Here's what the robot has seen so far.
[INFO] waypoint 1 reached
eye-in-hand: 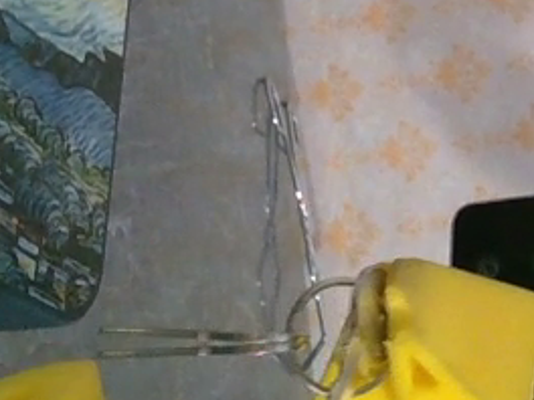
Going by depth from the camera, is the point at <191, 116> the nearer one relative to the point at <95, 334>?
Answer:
No
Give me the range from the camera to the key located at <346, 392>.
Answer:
5.7 inches
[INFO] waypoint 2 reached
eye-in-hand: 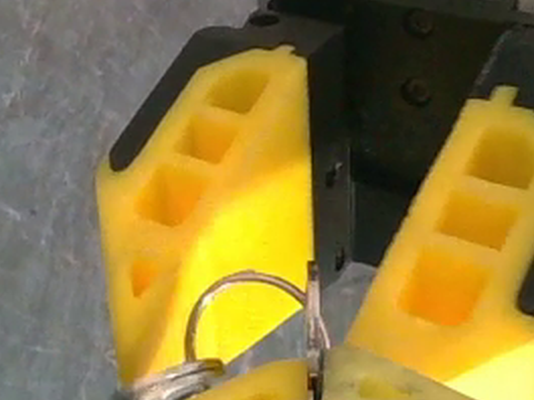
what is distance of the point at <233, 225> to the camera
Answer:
5.2 inches
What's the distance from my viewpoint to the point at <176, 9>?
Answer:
18.1 inches
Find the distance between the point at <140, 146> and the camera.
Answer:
5.5 inches
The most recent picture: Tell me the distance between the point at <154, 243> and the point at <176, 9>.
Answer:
14.0 inches
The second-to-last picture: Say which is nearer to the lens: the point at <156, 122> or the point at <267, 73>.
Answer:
The point at <156, 122>
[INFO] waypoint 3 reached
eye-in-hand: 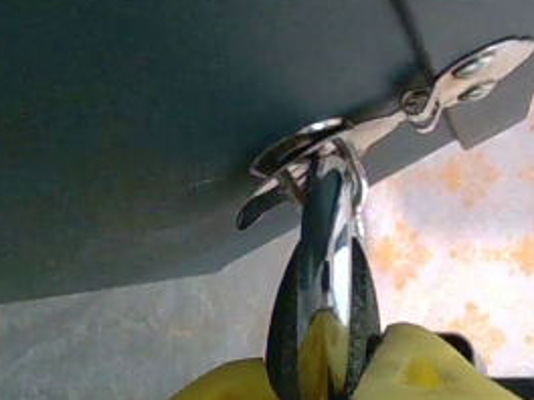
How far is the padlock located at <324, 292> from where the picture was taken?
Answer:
3.4 inches
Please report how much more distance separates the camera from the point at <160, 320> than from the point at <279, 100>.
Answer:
7.7 inches
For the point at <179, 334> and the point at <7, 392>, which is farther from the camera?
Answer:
The point at <179, 334>
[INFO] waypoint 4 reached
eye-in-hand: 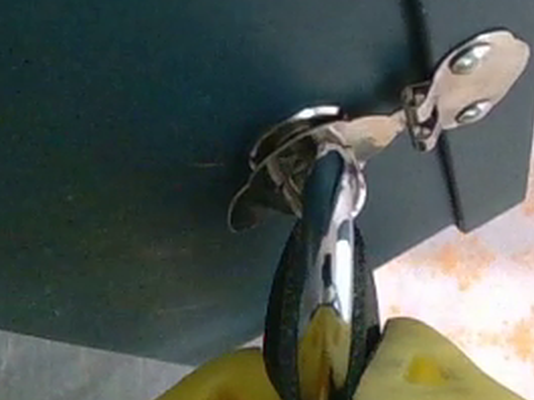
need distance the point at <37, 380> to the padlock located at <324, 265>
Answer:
6.0 inches
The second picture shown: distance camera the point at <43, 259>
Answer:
12.6 inches
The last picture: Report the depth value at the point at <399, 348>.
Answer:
3.6 inches
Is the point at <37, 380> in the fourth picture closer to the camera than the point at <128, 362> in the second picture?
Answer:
No
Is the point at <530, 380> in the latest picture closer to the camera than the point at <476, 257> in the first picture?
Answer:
No
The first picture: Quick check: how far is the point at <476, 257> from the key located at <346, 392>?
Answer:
4.1 inches
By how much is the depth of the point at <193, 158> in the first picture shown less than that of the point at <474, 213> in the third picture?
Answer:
10.2 inches
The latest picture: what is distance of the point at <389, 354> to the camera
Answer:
3.6 inches
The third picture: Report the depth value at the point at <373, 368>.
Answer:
3.4 inches
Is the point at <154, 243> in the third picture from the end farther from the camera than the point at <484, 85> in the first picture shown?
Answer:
No
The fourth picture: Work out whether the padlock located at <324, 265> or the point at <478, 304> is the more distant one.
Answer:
The point at <478, 304>
